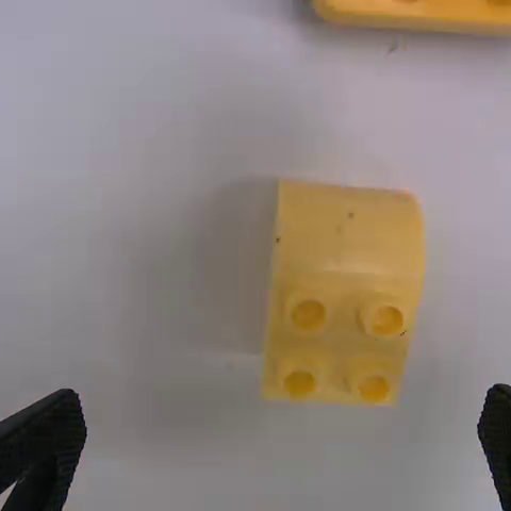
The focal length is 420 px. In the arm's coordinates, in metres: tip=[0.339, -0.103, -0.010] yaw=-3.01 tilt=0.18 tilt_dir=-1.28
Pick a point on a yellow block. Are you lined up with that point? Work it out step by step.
Yellow block: pixel (342, 293)
Spot straight below the gripper: (283, 410)
Offset right in the image ≈ 0.012 m
Offset up in the image ≈ 0.030 m
Image right, in the arm's axes = (cos(yaw), sin(yaw)) = (cos(-3.01), sin(-3.01)) = (-0.991, -0.131)
Image up, in the arm's axes = (-sin(yaw), cos(yaw)) = (0.131, -0.991)
Move = offset right × image right + offset up × image up = 0.012 × (-0.991, -0.131) + 0.030 × (0.131, -0.991) = (-0.008, -0.031) m
Goal = tip + move = (0.339, -0.103) + (-0.008, -0.031) = (0.331, -0.134) m
Distance to move = √((-0.008)² + (-0.031)²) = 0.032 m
Lined up (within 0.02 m)? 0.032 ≥ 0.02, so no
